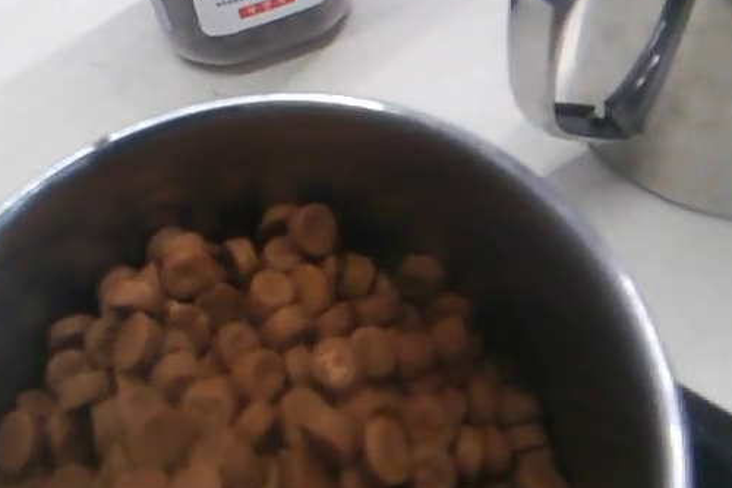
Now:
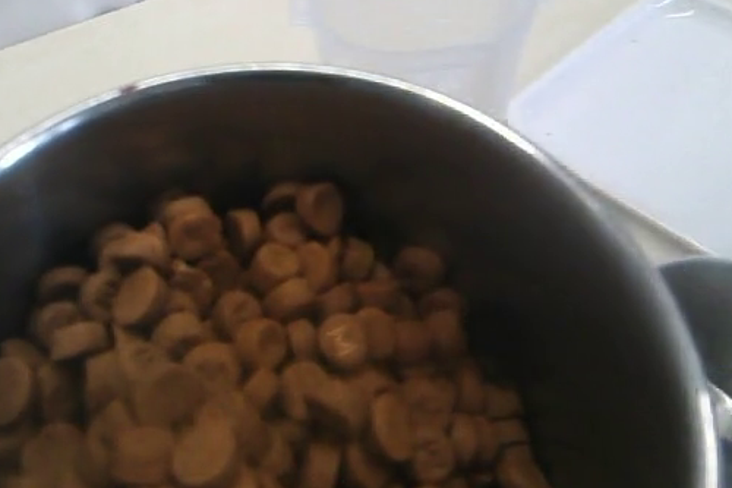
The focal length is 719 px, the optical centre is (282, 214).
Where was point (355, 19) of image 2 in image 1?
out of view
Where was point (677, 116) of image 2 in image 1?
out of view
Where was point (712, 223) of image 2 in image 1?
out of view
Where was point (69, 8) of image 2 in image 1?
out of view
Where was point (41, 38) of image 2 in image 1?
out of view
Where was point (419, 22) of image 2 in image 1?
out of view
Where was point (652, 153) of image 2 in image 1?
out of view
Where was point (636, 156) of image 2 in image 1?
out of view
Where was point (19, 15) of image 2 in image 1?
out of view
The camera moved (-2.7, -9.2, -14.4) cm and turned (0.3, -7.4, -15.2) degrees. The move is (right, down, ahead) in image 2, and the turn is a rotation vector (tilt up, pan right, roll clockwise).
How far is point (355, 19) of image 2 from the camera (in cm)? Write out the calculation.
Same point in image 1: out of view, so can't triangulate
Depth by eye ≈ 24.8 cm
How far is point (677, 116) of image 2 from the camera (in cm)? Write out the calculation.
Same point in image 1: out of view, so can't triangulate
Depth by eye ≈ 42.7 cm
